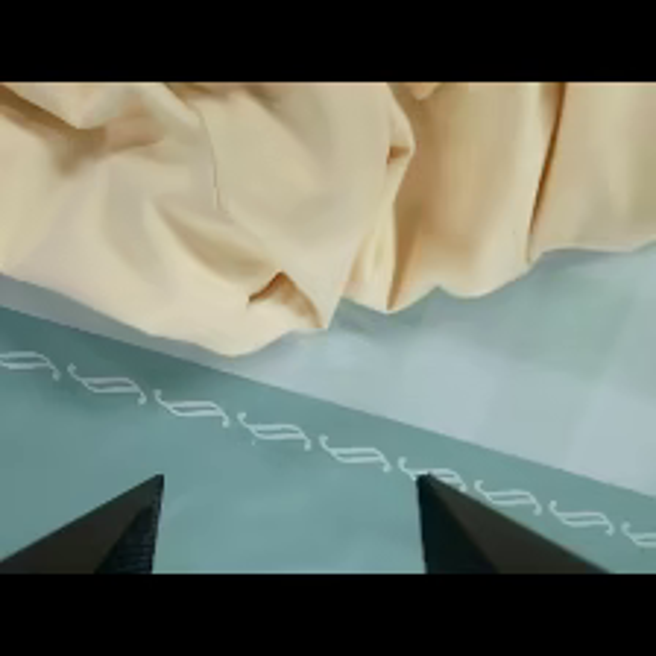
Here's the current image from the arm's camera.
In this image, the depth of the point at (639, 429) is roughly 29.1 cm.
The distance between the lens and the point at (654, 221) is 25.5 cm.
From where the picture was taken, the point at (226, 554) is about 30.1 cm away.
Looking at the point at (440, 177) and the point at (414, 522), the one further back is the point at (414, 522).
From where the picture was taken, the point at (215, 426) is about 28.3 cm away.
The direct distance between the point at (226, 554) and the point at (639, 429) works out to 18.8 cm.
